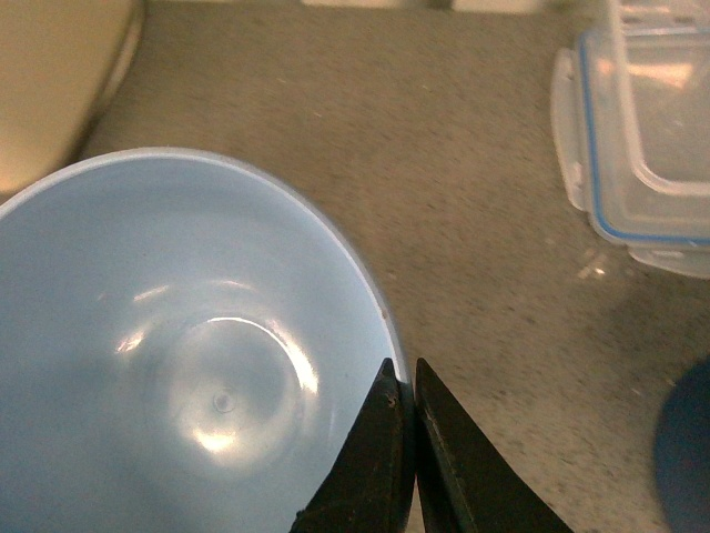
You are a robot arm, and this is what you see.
Comparing how far the spot at (569, 17) and the spot at (303, 444) are from the camera, the farther is the spot at (569, 17).
Comparing the spot at (160, 355) and the spot at (29, 356), the smaller distance from the camera belongs to the spot at (29, 356).
The z-distance from the camera to the spot at (475, 114) is 38.1 cm.
